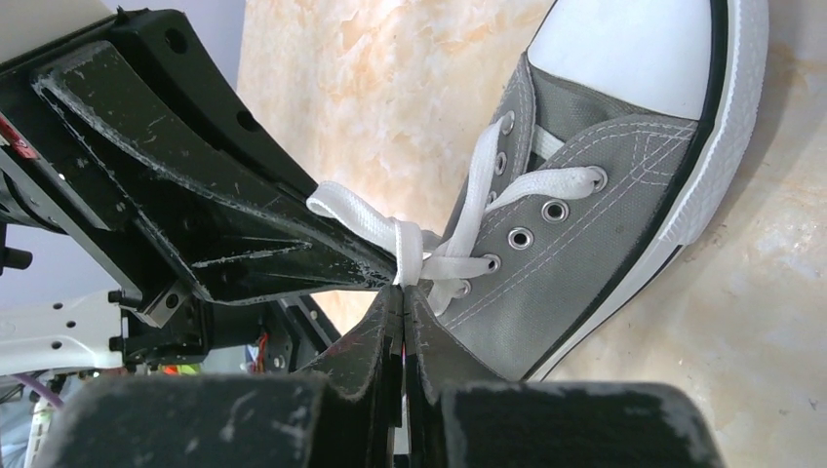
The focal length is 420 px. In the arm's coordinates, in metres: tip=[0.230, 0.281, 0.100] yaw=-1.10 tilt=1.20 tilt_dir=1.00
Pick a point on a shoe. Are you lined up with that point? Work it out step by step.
Shoe: pixel (610, 148)
Going straight down, the gripper lands at: (471, 291)
Offset right in the image ≈ 0.055 m
Offset up in the image ≈ 0.048 m
Image right, in the arm's axes = (cos(yaw), sin(yaw)) = (cos(-1.10), sin(-1.10)) = (0.454, -0.891)
Image up, in the arm's axes = (-sin(yaw), cos(yaw)) = (0.891, 0.454)
Move = offset right * image right + offset up * image up = 0.055 * (0.454, -0.891) + 0.048 * (0.891, 0.454) = (0.068, -0.027) m
New position = tip + move = (0.230, 0.281) + (0.068, -0.027) = (0.298, 0.254) m
Length of the move = sqrt(0.068^2 + (-0.027)^2) = 0.073 m
Lined up (within 0.02 m)? 0.073 >= 0.02, so no
